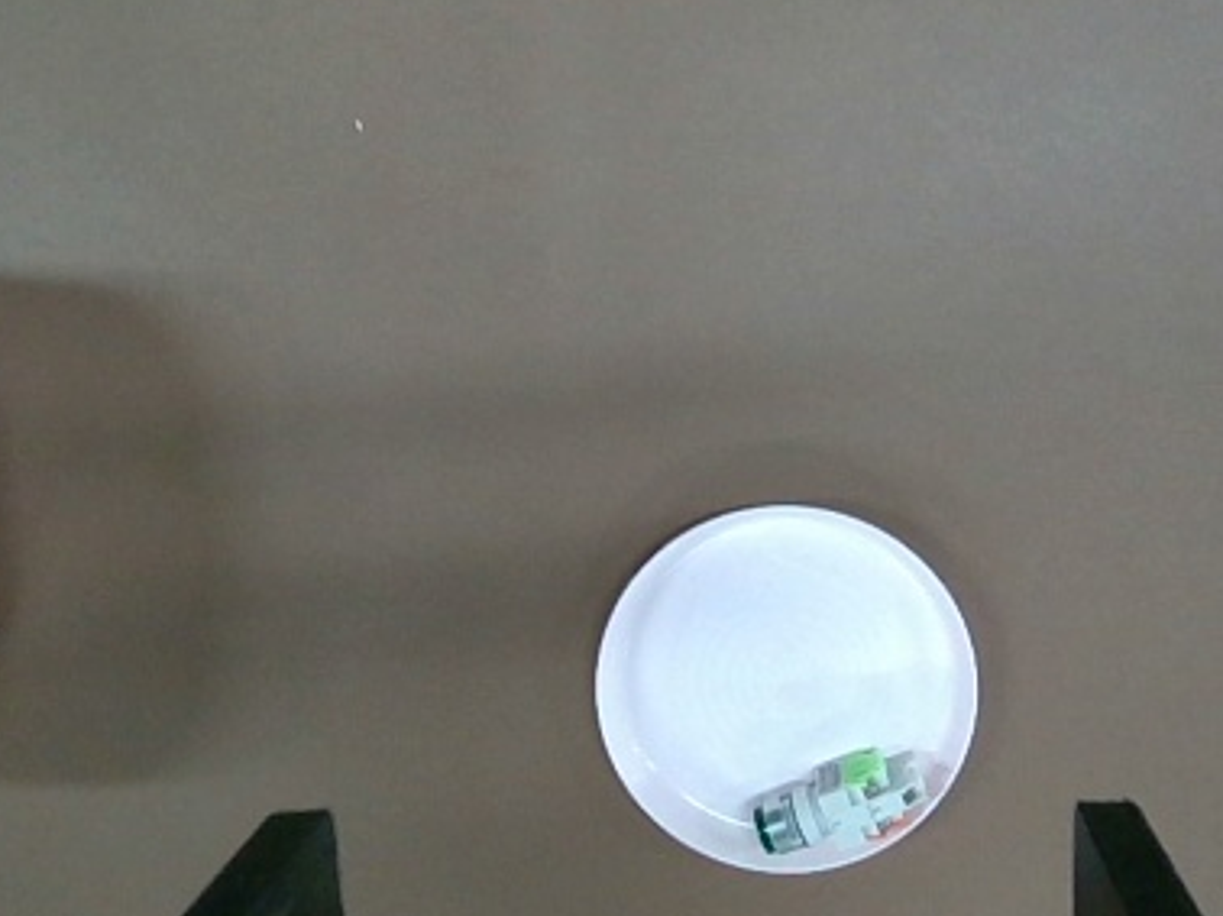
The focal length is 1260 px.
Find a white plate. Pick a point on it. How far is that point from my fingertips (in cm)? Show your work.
Where the fingertips would meet: pixel (707, 830), depth ≈ 16.4 cm
White plate: pixel (749, 645), depth ≈ 61.4 cm
Ahead = object depth - fingertip depth = 61.4 - 16.4 = 45.0 cm
Right of the fingertips ≈ -0.9 cm
Down from the fingertips ≈ 7.3 cm
Straight-line distance = √(ahead² + right² + down²) = √(45.0² + (-0.9)² + 7.3²) = 45.6 cm
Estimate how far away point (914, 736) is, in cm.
61.7
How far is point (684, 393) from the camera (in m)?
0.605
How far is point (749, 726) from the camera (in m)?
0.619
